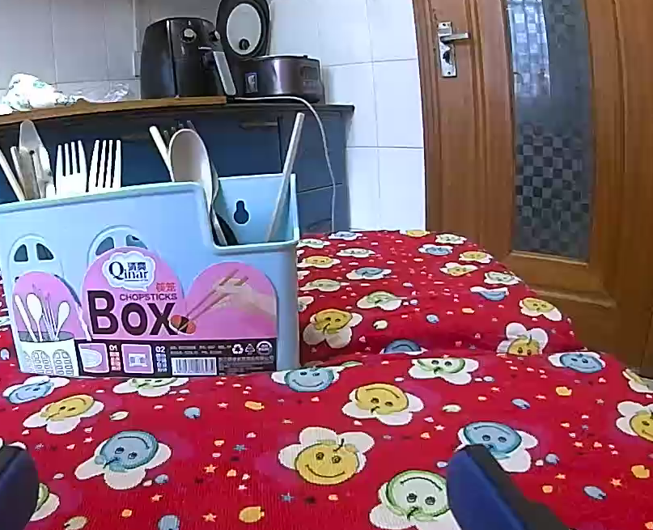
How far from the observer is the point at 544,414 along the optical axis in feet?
0.72

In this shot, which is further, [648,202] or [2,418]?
[648,202]

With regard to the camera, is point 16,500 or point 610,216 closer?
point 16,500

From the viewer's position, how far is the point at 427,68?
58.43 inches

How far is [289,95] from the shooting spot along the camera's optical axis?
152.4 centimetres

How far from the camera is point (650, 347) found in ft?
4.35

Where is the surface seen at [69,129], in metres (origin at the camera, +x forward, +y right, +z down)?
(0.803, -0.462, -0.260)

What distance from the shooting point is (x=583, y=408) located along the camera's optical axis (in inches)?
8.67

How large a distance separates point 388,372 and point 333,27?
64.03 inches

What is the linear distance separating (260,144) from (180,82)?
28.9cm

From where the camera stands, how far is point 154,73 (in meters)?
1.31

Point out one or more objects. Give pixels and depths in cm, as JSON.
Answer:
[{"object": "black air fryer", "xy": [179, 57], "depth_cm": 126.4}, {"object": "wooden door", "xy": [535, 45], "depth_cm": 130.6}, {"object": "white spoon", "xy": [195, 163], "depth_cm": 30.3}]

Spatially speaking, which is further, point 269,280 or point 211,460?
point 269,280

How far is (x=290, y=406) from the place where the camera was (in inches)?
9.23

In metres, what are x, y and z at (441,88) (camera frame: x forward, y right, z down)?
(1.485, 0.378, -0.558)

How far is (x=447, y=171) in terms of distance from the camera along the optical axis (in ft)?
5.08

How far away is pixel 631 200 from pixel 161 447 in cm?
149.9

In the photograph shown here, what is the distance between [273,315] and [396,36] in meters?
1.50
